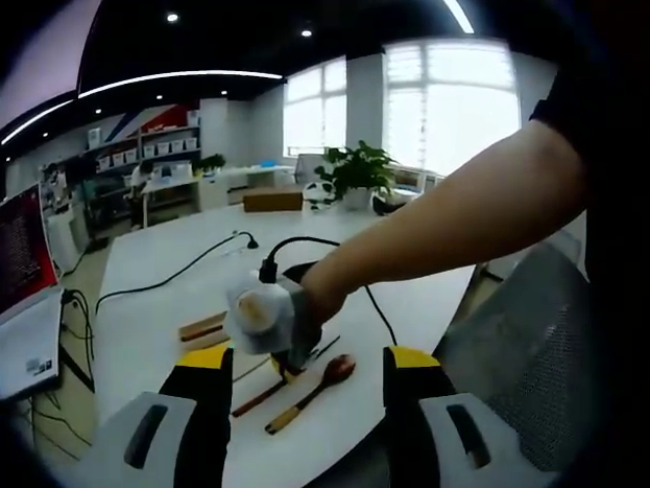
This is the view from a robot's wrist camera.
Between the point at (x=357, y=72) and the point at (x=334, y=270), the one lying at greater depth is the point at (x=357, y=72).
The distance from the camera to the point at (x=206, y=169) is 9.3 feet.
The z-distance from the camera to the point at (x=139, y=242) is 2.3 feet.
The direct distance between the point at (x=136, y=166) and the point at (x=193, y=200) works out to 8.6 feet.
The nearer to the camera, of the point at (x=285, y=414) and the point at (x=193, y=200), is the point at (x=285, y=414).
